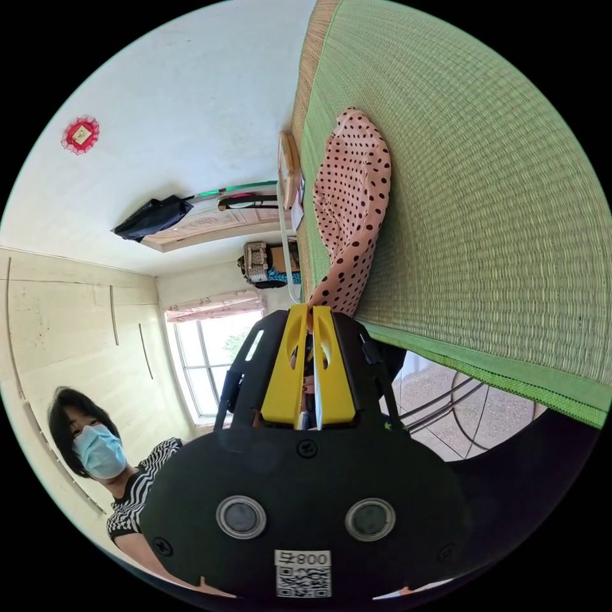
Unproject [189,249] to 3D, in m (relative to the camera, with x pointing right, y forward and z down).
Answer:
(-1.684, 2.107, -0.876)

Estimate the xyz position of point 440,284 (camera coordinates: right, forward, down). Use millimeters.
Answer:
(137, 153, -28)

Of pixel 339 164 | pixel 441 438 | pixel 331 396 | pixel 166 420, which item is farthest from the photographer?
pixel 166 420

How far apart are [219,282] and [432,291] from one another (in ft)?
10.96

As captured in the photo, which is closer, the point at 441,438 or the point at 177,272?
the point at 441,438

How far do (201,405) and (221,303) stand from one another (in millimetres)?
2520

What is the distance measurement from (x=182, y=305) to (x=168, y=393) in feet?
5.99

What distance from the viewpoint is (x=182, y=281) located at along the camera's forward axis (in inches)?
114.32

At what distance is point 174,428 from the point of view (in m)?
2.54

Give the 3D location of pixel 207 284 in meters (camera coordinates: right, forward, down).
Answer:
(-1.850, 2.958, -0.508)

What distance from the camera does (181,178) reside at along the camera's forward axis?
33.49 inches

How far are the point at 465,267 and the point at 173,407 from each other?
4.39 m

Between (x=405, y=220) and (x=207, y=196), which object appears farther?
(x=207, y=196)

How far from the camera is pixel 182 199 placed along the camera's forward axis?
1.08 meters

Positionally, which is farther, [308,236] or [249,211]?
[249,211]

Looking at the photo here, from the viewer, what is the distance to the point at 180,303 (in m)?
2.94

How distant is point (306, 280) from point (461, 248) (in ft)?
2.91

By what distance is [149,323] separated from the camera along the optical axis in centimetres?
260.0

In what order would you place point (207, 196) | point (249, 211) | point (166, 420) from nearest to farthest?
point (207, 196)
point (249, 211)
point (166, 420)

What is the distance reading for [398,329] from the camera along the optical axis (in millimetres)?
235

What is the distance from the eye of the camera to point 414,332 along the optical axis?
7.88 inches

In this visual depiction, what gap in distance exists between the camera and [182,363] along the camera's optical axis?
10.344 feet

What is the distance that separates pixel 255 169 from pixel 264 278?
1695 mm
